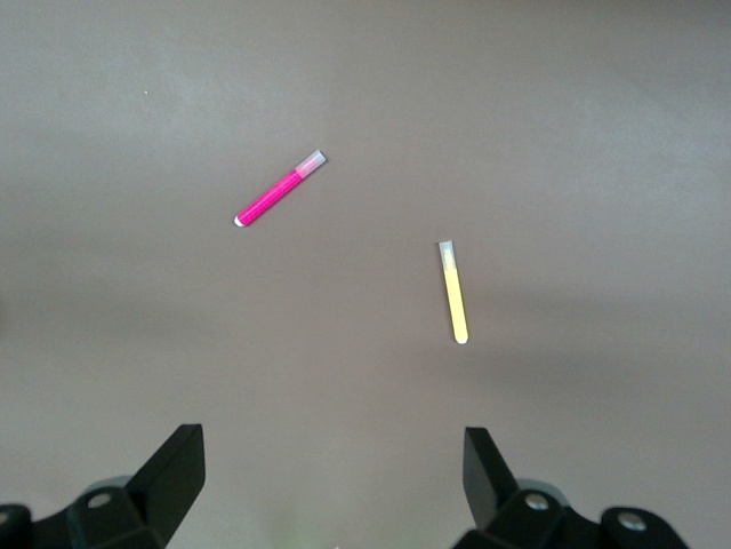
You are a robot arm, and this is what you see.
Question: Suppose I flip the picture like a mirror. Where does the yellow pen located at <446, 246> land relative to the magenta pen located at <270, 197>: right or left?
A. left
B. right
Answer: A

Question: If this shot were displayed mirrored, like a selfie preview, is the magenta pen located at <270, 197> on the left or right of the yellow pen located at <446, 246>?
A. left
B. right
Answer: B

